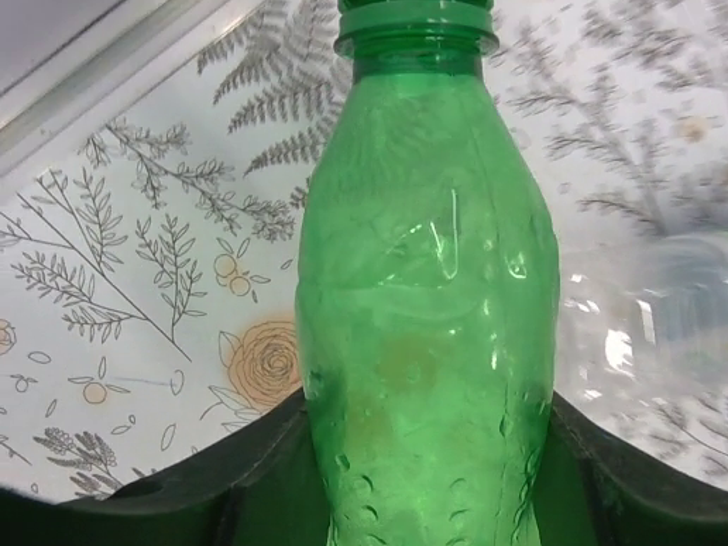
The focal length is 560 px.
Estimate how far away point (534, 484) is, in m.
0.126
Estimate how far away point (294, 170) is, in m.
0.234
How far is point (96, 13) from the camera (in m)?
0.218
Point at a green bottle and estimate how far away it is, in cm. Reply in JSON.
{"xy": [423, 335], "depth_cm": 9.6}
